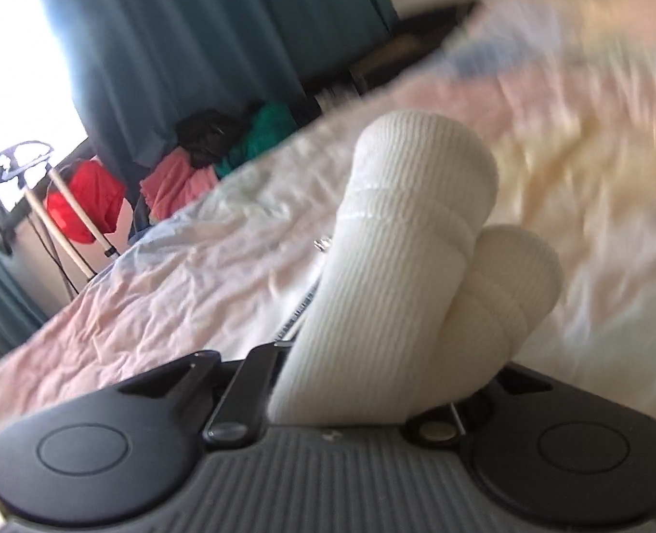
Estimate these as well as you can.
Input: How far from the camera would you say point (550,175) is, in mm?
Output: About 297 mm from the camera.
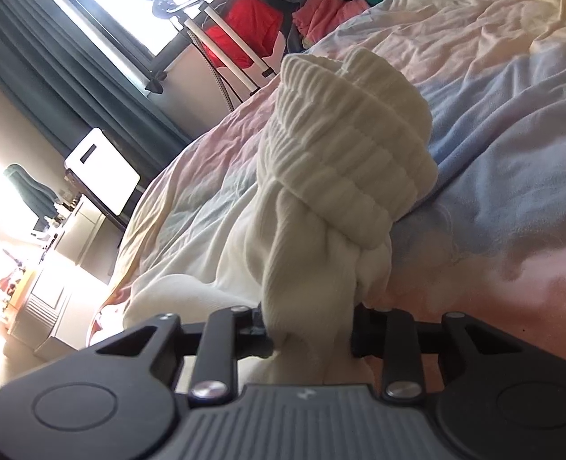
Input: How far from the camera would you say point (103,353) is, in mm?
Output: About 71 mm from the camera.
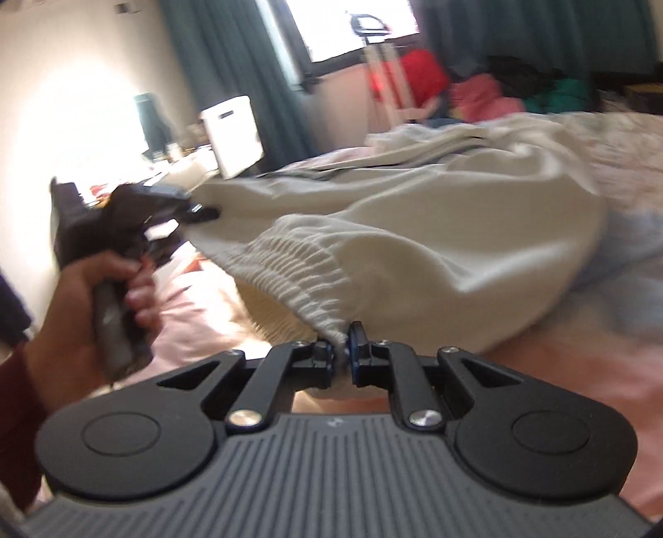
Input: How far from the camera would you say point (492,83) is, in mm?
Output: About 1139 mm from the camera.
